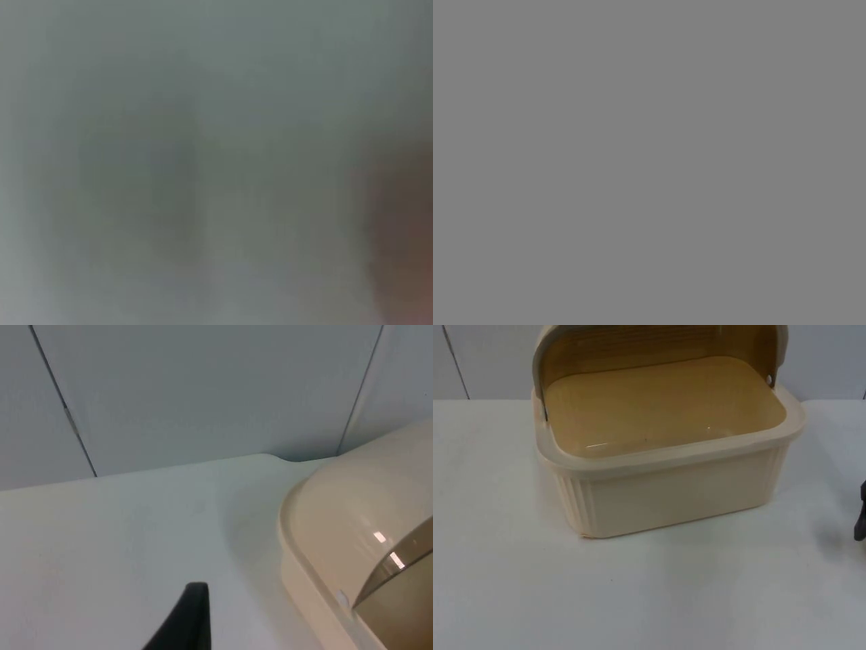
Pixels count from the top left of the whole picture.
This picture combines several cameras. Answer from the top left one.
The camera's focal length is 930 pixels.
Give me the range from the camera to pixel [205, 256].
16.1 cm

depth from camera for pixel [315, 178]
15.6 cm

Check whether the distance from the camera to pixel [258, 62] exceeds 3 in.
Yes

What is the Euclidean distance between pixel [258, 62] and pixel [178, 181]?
2.5 cm

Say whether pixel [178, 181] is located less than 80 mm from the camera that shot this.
No

